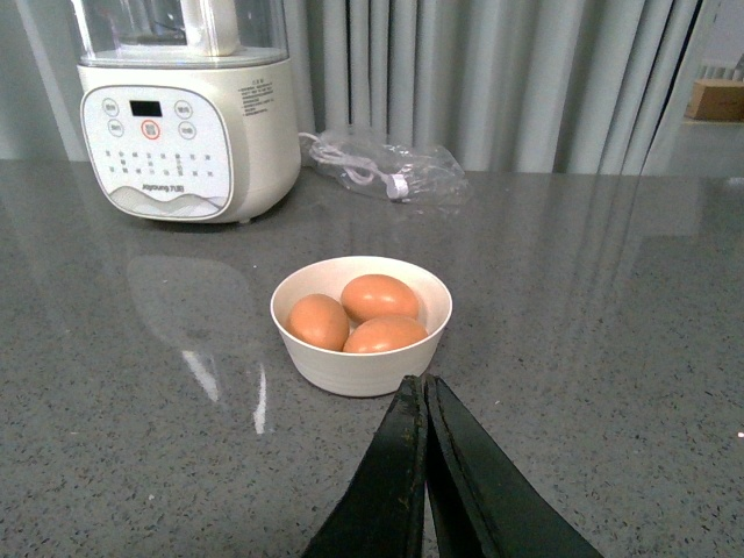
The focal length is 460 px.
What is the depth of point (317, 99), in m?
0.694
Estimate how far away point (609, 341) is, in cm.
34.6
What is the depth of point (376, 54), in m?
0.639
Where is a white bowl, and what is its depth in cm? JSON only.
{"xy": [373, 374], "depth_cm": 27.1}
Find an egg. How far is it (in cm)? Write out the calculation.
Position in the image: (316, 320)
Edges: (293, 307), (347, 334)
Span in the image = √((347 - 293)² + (334 - 307)²) = 60 px
True span ≈ 4.1 cm
Depth = focal length · true span / span in the image = 460 · 4.1 / 60 = 31.4 cm
